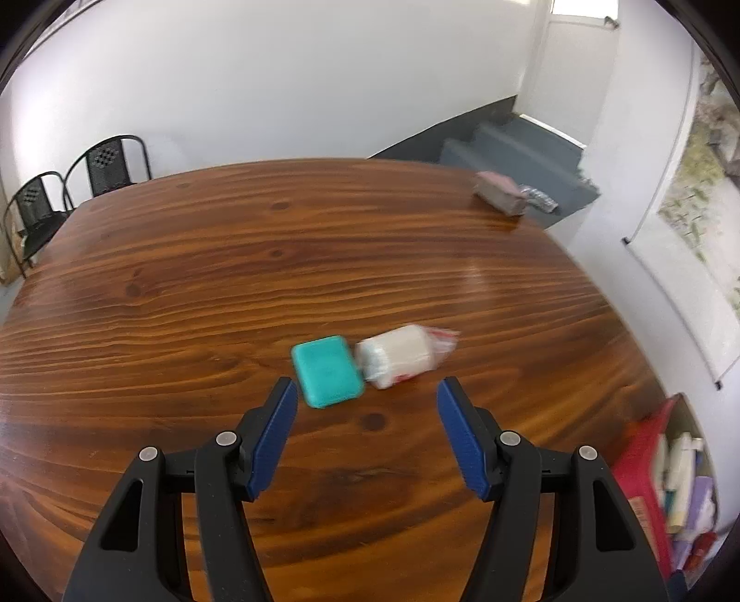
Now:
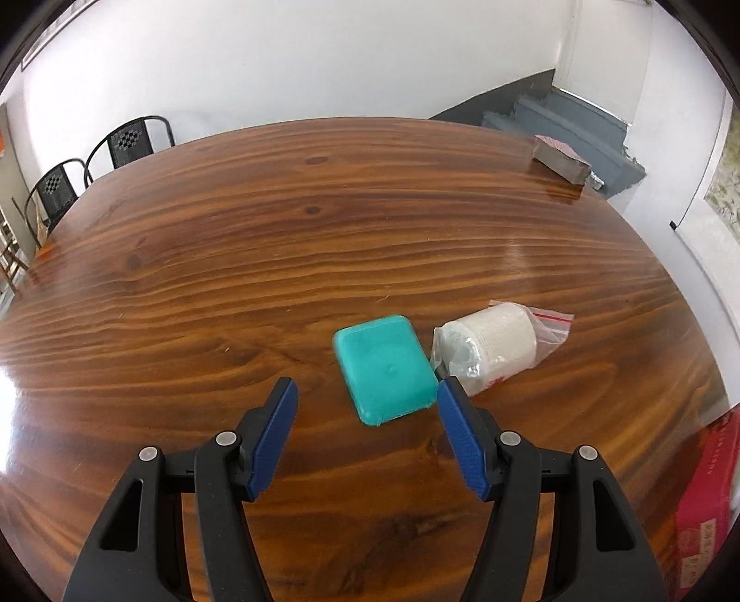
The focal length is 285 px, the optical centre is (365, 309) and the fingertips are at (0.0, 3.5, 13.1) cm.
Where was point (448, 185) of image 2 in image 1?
[391, 228]
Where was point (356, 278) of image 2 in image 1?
[308, 308]
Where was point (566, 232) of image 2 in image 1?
[496, 262]
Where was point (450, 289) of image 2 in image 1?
[380, 315]
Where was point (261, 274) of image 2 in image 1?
[238, 305]
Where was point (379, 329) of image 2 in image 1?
[321, 345]
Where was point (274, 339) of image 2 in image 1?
[250, 352]
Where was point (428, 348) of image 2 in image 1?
[355, 356]
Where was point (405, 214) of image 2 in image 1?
[350, 255]
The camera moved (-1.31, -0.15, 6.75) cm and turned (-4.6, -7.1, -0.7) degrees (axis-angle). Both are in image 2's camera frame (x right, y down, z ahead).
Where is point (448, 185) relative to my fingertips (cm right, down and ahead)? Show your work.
Same point in image 1: (391, 228)
Lens distortion: too large to triangulate
Depth ~ 26.9 cm
Right of the camera ~ 8.8 cm
Down from the camera ~ -13.0 cm
From the fingertips = (right, down, depth) - fingertips = (8.8, -13.0, 26.9) - (0.0, 3.5, 13.1) = (8.8, -16.5, 13.8) cm
Between the fingers? no
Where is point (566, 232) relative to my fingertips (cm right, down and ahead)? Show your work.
Same point in image 1: (496, 262)
Lens distortion: too large to triangulate
Depth ~ 24.1 cm
Right of the camera ~ 21.5 cm
Down from the camera ~ -8.3 cm
From the fingertips = (right, down, depth) - fingertips = (21.5, -8.3, 24.1) - (0.0, 3.5, 13.1) = (21.5, -11.8, 11.0) cm
Between the fingers? no
